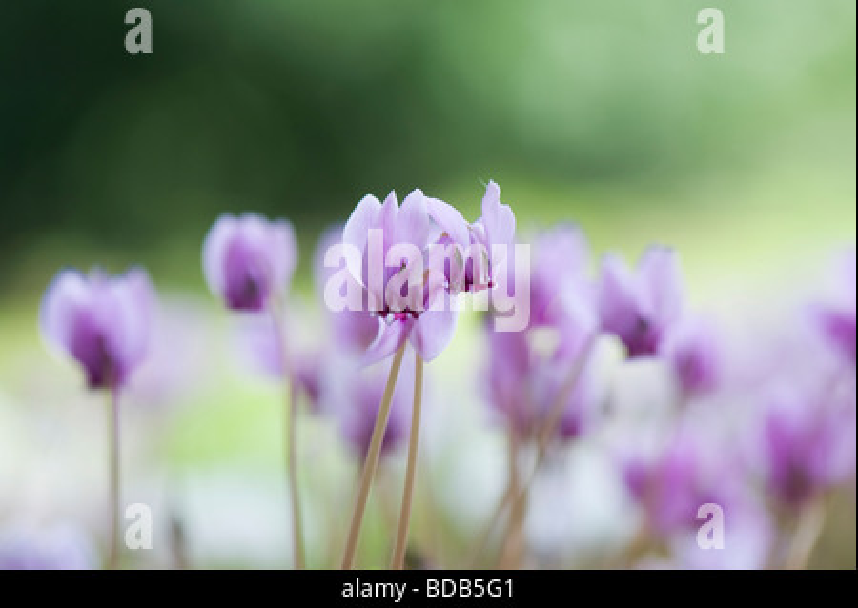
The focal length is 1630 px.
Input: Estimate the distance that separates the slender flower stem near (290, 443) and the blurred pink flower near (100, 323). Report lengths in cm. Round it.
Output: 4 cm
Input: Estimate the distance that separates point (664, 284) and the pale lilac petal near (132, 315). Report lengths in cm. Round it.
Output: 9 cm
Input: Estimate the distance that separates point (389, 324) and point (109, 315). Report lengths in cm. Round it.
Output: 7 cm
Input: The blurred pink flower near (100, 323) closer than 20 cm to the lens? Reply YES or NO.
Output: NO
Input: which of point (109, 315) and point (473, 239) does the camera see from farther away
Output: Point (109, 315)
Input: From this vantage point, how far off is the slender flower stem near (290, 443) in cm? Round it.
Output: 28 cm
Input: what depth is the pale lilac petal near (132, 315) at
Report lengths in cm. Round it.
Output: 29 cm
Input: Give me the depth of point (389, 324). Report lengths in cm. Round it.
Output: 24 cm
